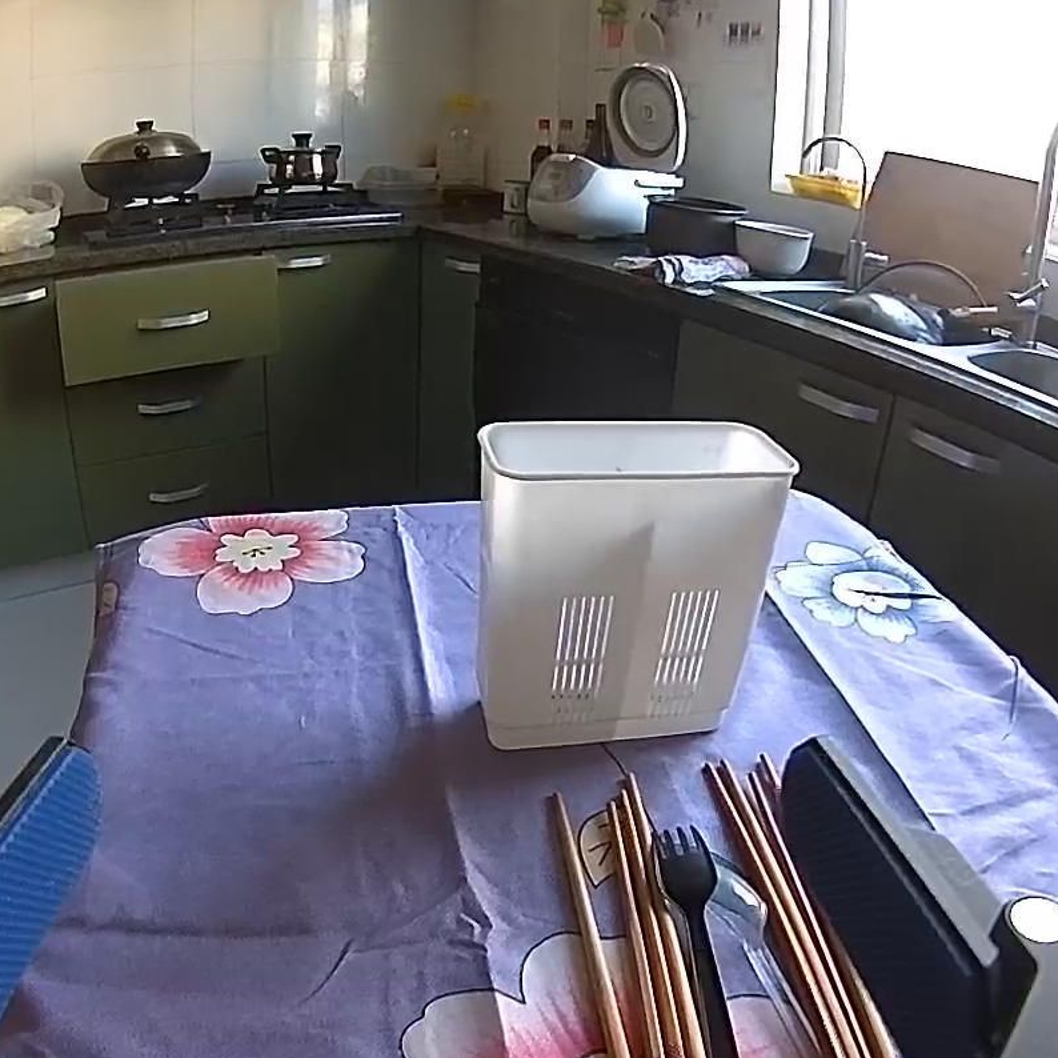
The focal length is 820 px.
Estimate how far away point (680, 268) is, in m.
1.220
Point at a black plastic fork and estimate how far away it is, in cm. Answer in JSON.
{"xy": [685, 858], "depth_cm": 32.7}
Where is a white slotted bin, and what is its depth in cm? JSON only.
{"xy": [626, 540], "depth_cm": 35.4}
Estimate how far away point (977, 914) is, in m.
0.067
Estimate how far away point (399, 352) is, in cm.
199.1
